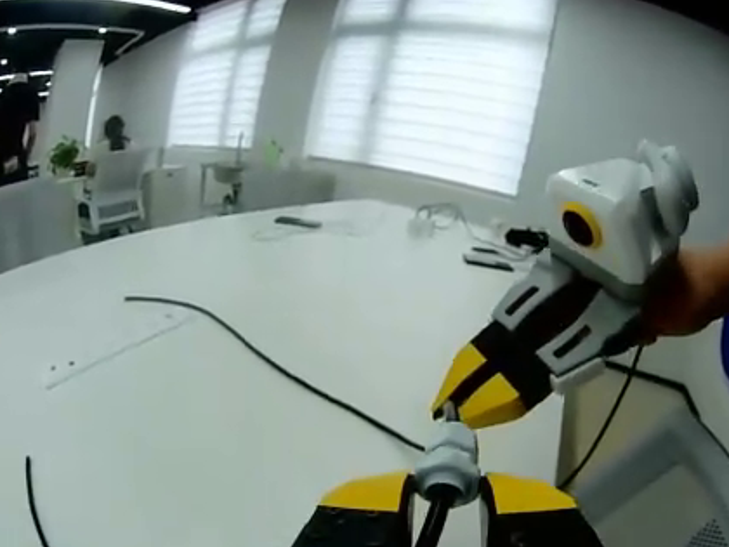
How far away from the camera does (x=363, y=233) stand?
130.0cm

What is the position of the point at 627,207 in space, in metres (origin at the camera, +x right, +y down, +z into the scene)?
(0.124, -0.036, 0.142)

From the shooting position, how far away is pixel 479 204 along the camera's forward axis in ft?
7.649

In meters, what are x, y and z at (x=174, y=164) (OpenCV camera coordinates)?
(-2.465, -1.396, 4.082)

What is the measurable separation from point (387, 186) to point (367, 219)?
1.196 m

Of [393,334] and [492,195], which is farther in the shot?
[492,195]

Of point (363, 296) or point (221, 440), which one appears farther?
point (363, 296)

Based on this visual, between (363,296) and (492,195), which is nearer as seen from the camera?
(363,296)

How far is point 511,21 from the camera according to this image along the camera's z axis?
1.986 metres

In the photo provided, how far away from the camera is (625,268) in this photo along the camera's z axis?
0.154m

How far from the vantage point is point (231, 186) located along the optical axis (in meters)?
3.137

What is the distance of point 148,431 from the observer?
327 mm

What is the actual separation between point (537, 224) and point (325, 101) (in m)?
2.002

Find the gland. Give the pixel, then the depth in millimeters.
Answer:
(448,459), 103 millimeters

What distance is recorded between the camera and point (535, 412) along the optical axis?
43.1cm

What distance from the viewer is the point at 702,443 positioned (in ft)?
0.538

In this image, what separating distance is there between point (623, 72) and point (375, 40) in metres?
1.871

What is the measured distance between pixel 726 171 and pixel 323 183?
9.680ft
